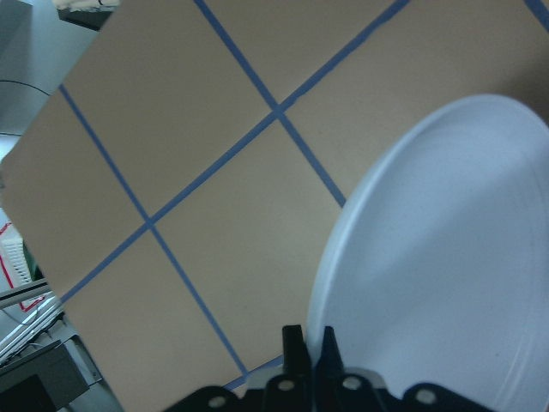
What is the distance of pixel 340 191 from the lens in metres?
0.469

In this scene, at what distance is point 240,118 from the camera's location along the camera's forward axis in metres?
0.504

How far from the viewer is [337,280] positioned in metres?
0.190

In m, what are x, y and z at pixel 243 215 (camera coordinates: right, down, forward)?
(-0.046, 0.014, 0.522)

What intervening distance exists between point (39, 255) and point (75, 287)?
10.3 cm

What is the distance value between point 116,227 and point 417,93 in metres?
0.482

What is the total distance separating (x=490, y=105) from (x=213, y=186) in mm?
395

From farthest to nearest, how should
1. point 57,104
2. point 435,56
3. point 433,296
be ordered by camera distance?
point 57,104
point 435,56
point 433,296

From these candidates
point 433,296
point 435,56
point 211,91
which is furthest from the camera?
point 211,91

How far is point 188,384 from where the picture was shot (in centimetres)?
62.0

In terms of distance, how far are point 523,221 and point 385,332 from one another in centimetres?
11.0

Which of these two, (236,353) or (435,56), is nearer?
(435,56)

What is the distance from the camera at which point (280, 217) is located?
0.499 meters

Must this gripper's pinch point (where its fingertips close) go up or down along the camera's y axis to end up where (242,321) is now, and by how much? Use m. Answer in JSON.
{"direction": "down", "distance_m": 0.104}

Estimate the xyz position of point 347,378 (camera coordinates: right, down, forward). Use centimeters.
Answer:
(2.0, 5.0, 11.5)

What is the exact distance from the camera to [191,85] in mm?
529

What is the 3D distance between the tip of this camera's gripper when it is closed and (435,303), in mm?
100

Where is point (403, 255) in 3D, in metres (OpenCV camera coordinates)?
(0.068, 0.027, 0.214)

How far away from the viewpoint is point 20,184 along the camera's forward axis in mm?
719

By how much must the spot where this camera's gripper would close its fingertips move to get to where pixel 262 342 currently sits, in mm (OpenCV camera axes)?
(-34, 132, 389)

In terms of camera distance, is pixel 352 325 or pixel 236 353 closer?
pixel 352 325

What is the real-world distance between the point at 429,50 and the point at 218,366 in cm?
50.2

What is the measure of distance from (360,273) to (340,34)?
0.333 meters

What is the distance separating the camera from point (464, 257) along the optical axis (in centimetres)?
23.0

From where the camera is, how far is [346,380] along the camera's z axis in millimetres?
114

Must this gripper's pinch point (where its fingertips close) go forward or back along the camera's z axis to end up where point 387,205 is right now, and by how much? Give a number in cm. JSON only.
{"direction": "forward", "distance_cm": 4.3}

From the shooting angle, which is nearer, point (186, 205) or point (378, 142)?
point (378, 142)
